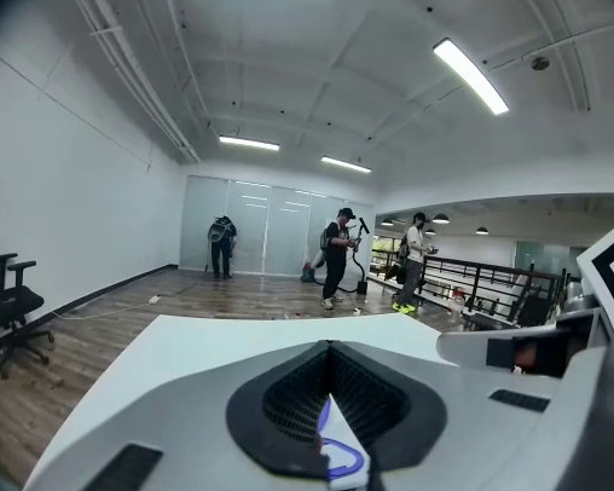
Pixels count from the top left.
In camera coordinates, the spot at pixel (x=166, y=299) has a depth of 2.22m.
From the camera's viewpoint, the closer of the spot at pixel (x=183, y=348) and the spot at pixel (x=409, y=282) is the spot at pixel (x=183, y=348).
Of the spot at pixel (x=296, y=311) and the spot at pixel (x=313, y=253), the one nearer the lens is the spot at pixel (x=296, y=311).
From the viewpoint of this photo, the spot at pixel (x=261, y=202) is 4.62m away.
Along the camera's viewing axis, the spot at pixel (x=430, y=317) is 2.40m out.
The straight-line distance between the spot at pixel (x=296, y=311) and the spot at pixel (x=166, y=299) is 1.89m.
